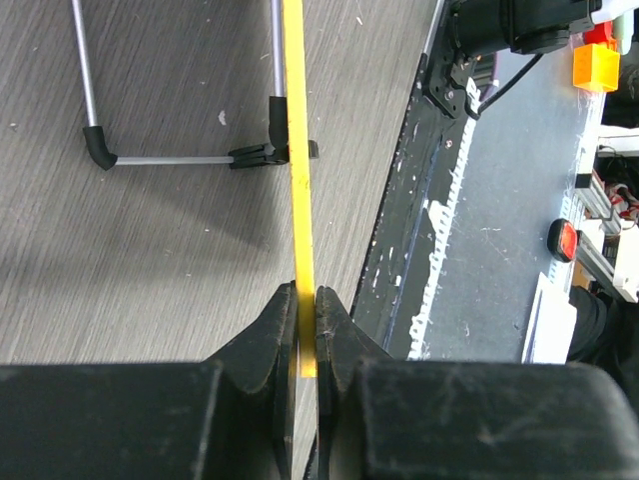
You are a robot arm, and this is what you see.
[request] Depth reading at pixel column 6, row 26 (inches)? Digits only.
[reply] 8.9
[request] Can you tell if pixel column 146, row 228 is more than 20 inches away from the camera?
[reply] No
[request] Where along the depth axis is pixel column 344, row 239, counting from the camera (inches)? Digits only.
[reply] 16.2
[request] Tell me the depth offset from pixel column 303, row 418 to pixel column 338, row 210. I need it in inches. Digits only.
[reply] 12.7
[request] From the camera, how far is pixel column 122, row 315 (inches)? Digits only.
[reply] 10.8
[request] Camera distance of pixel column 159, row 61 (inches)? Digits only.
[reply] 11.1
